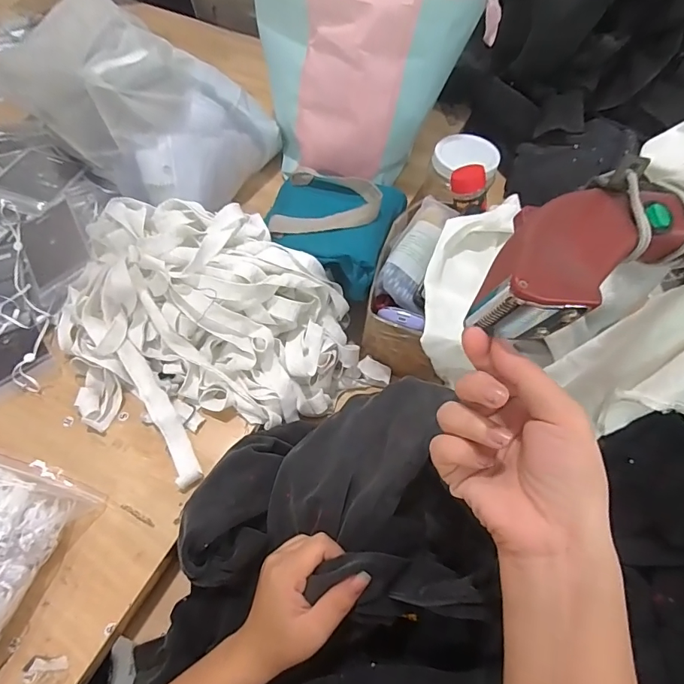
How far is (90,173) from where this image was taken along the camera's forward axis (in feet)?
2.058

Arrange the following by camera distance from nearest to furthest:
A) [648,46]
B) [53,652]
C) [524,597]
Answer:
1. [524,597]
2. [53,652]
3. [648,46]

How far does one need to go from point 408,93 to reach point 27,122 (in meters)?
0.644

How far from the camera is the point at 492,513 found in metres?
0.235

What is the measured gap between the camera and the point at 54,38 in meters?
0.590

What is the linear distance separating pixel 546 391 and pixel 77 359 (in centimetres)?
47.9

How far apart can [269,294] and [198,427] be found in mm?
169

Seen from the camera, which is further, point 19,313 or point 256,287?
point 19,313

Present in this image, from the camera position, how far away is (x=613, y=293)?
19.12 inches

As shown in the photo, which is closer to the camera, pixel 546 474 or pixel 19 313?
pixel 546 474

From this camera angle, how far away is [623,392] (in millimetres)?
348

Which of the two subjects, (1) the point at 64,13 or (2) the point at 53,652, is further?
(1) the point at 64,13

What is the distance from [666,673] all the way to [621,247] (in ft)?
1.305

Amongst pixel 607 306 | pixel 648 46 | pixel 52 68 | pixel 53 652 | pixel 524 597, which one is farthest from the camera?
pixel 648 46

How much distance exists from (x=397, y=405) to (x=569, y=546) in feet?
0.796

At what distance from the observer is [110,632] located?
358 mm

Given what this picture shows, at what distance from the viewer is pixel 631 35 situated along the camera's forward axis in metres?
0.732

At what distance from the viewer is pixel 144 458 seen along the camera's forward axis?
0.450 m

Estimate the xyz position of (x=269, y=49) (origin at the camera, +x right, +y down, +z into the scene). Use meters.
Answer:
(-0.104, -0.404, 0.623)

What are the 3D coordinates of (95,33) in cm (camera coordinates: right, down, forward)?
(-32.4, -40.0, 57.0)

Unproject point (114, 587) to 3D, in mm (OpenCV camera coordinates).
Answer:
(-214, 231, 376)

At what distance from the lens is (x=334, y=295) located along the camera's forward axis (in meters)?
0.531

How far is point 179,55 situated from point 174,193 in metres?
0.212
